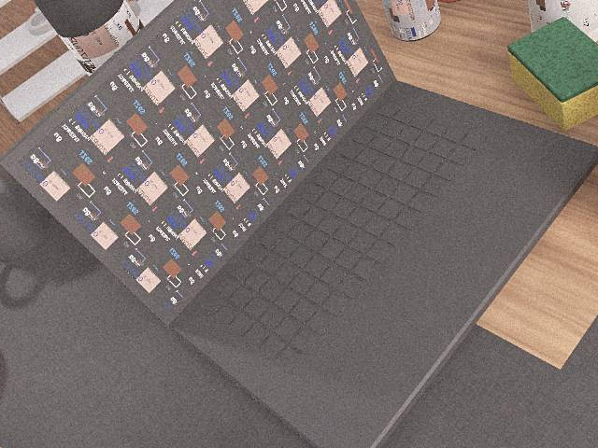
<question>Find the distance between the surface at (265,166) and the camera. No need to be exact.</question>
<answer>62 centimeters</answer>
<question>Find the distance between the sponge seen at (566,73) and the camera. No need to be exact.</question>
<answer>58 centimeters</answer>
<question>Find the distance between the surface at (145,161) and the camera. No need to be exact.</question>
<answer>55 centimeters</answer>
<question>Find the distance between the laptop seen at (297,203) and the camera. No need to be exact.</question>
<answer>63 centimeters</answer>
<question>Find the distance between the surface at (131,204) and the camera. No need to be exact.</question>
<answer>55 centimeters</answer>
